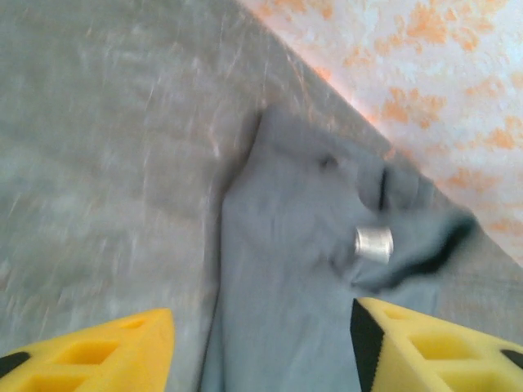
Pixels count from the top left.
What distance lies between the cloth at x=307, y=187 and the tips of the gripper? Measure in centimeters. Roughly is fine. about 17 cm
